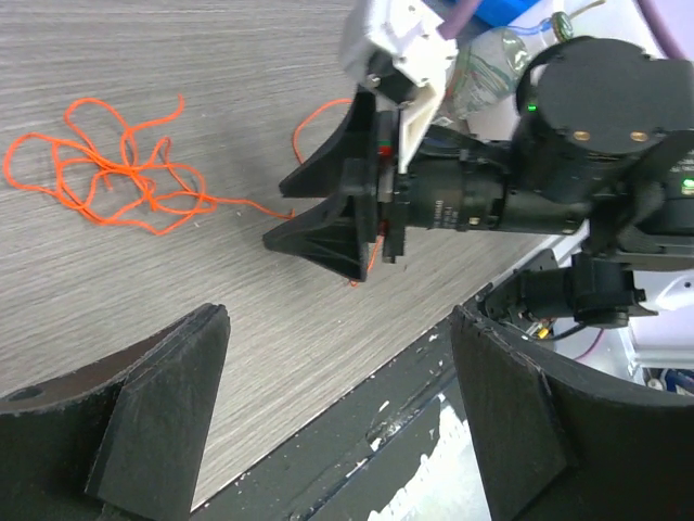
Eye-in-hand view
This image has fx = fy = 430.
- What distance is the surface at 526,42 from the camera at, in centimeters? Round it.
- Approximately 37 centimeters.
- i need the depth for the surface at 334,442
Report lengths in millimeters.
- Its depth is about 348 millimeters.
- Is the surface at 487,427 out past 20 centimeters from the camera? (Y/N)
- N
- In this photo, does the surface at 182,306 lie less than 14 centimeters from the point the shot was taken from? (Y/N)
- N
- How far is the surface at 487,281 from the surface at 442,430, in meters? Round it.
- I get 0.19 meters.
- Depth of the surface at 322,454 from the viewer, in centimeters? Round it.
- Approximately 34 centimeters.
